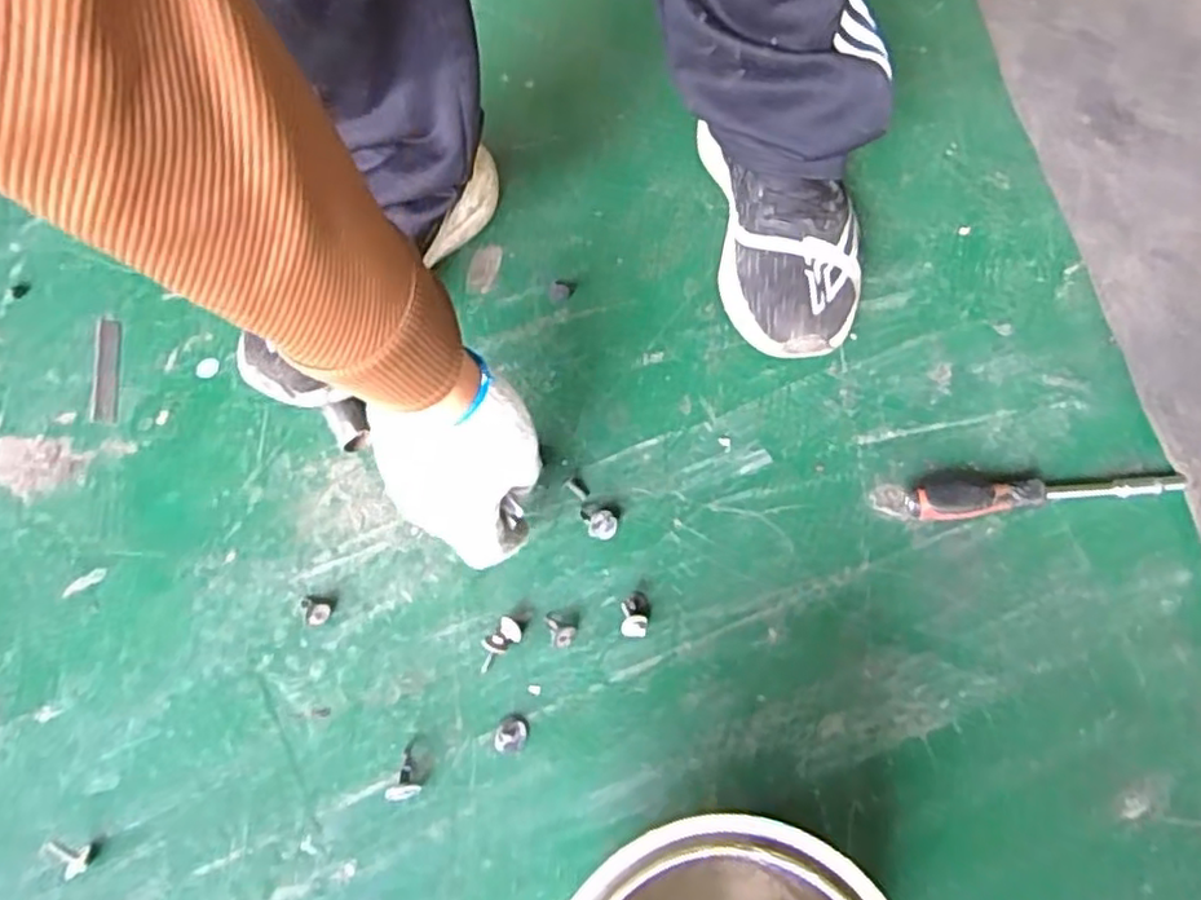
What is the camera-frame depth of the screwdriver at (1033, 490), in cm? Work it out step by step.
Edges: (887, 490), (1184, 490)
Actual span across the line of sight ≈ 20.2 cm
Apparent span = 1184 − 887 = 297 px
Focal length ≈ 800 px
Depth = focal length × actual span ÷ apparent span = 800 × 20.2 ÷ 297 = 54.4 cm
